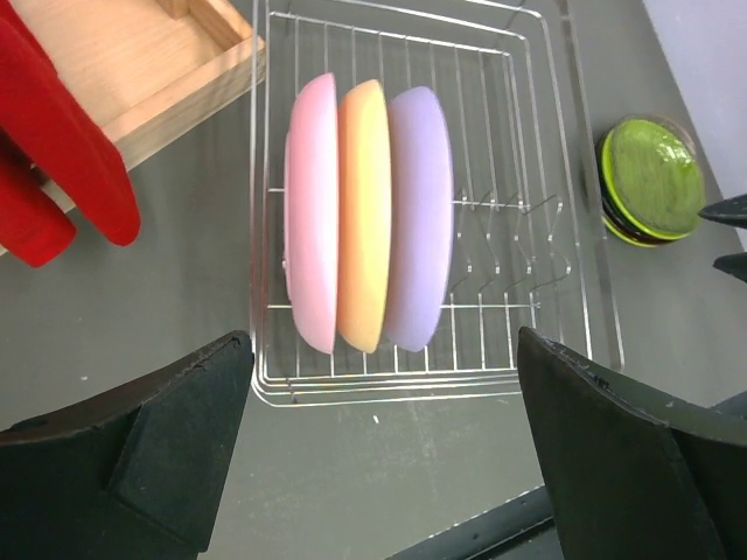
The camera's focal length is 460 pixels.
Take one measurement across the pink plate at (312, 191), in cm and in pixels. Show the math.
Physical span ≈ 16.6 cm
Edges: (311, 82), (311, 345)
Apparent span = 345 − 82 = 263 px
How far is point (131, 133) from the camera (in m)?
0.373
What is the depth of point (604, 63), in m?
0.612
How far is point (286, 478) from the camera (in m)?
0.398
